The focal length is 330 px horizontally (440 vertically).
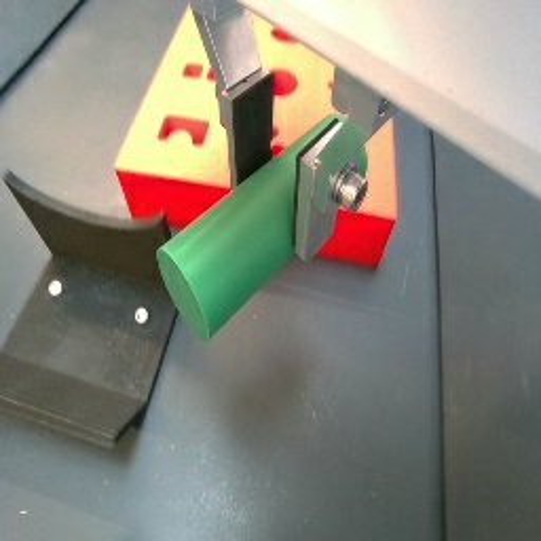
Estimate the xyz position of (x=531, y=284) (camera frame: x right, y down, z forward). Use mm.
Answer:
(181, 7, 222)

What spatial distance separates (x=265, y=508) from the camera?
210 mm

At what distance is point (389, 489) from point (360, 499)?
2.1 cm

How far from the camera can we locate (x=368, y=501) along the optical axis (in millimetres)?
213

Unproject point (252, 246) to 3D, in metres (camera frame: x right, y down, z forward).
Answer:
(-0.005, -0.007, 0.125)

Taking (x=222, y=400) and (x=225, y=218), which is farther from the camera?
(x=222, y=400)

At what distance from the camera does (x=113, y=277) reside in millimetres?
273

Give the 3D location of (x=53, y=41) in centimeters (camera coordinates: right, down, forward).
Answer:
(-27.9, -22.8, 43.3)

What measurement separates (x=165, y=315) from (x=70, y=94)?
27.0 cm

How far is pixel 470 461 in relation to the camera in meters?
0.205

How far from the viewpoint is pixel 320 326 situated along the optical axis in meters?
0.265

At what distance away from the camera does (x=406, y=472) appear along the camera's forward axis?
22.1 centimetres

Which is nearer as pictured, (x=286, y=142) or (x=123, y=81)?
(x=286, y=142)

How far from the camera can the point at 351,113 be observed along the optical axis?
0.098 metres

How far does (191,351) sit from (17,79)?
35.7 cm

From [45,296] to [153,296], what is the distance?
8.7cm

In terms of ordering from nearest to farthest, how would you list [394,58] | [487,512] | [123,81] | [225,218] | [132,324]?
[394,58]
[225,218]
[487,512]
[132,324]
[123,81]

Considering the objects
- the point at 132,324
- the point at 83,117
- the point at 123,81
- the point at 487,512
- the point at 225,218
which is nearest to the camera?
the point at 225,218

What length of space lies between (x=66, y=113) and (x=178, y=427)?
0.308m

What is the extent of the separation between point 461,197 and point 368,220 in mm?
107

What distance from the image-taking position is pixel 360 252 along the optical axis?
28.1cm

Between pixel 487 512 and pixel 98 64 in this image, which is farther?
pixel 98 64

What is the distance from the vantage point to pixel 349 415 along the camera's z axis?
23.6 cm
